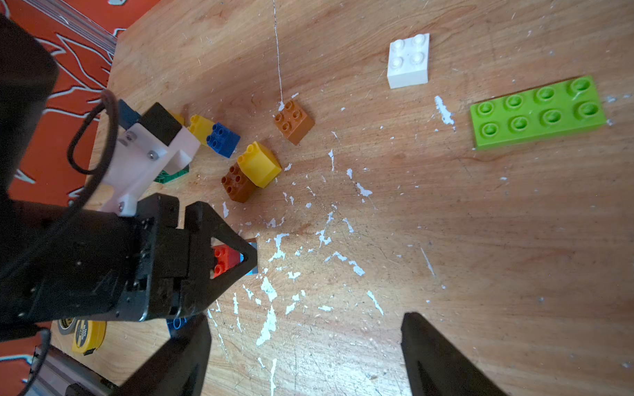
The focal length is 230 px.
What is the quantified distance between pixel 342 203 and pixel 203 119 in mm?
224

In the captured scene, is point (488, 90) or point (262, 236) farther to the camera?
point (262, 236)

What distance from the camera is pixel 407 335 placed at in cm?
9.7

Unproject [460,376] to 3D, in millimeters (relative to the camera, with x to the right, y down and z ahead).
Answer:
(39, 45, 66)

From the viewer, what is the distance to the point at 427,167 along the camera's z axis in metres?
0.197

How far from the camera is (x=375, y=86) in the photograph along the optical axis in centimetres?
23.2

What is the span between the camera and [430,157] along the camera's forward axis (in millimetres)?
198

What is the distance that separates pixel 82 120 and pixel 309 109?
2.284 feet

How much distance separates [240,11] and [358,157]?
12.76 inches

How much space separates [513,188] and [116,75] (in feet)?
2.662

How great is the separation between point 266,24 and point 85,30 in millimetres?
646

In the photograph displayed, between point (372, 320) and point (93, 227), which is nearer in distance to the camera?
point (93, 227)

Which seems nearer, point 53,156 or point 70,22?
point 53,156

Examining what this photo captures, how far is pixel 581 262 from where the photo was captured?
14.9cm

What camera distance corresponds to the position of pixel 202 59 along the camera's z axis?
1.277 feet

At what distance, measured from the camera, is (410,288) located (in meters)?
0.186

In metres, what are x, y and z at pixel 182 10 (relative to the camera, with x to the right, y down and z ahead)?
(-0.280, -0.363, 0.461)

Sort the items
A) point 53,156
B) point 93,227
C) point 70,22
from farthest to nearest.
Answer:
point 70,22 → point 53,156 → point 93,227

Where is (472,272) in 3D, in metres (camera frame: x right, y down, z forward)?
(0.109, 0.048, 0.170)

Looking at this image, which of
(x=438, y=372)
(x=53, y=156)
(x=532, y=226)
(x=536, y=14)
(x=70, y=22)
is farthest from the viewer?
(x=70, y=22)

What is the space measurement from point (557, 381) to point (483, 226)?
0.287 feet

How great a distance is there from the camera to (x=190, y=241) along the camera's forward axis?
15.9cm

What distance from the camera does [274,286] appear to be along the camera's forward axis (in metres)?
0.239
